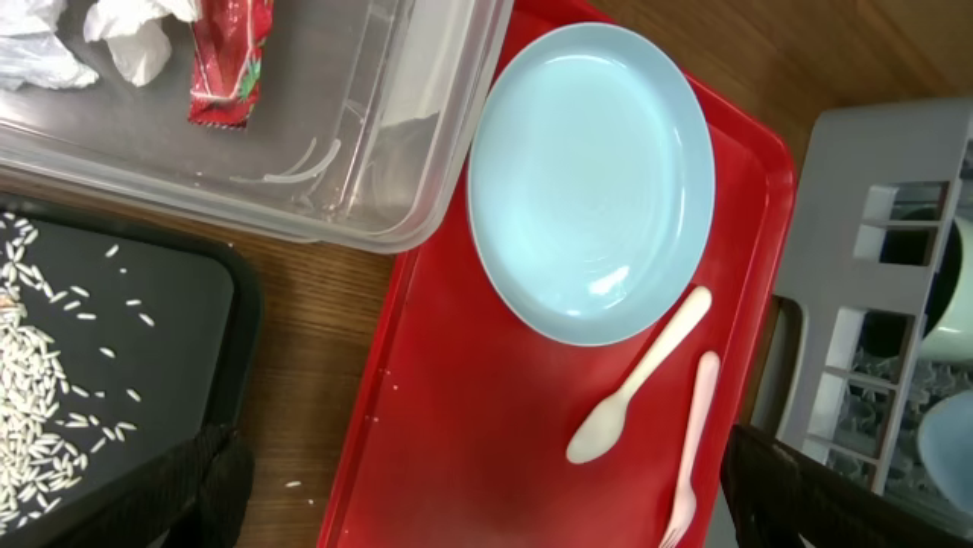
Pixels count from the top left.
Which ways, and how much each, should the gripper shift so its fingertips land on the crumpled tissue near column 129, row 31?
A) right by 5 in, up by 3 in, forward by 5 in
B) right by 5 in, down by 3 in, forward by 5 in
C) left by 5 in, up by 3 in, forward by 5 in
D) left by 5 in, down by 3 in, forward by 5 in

C) left by 5 in, up by 3 in, forward by 5 in

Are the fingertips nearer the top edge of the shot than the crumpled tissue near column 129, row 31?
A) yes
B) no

B) no

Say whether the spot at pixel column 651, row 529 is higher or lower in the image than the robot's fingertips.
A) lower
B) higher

A) lower

